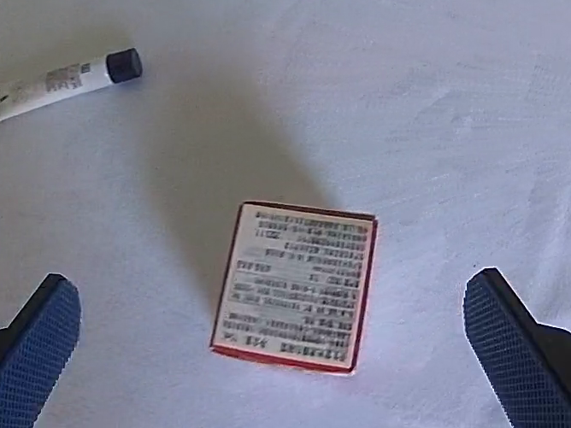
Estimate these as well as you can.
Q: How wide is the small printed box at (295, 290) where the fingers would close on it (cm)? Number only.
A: 3.7
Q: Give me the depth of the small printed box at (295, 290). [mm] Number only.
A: 133
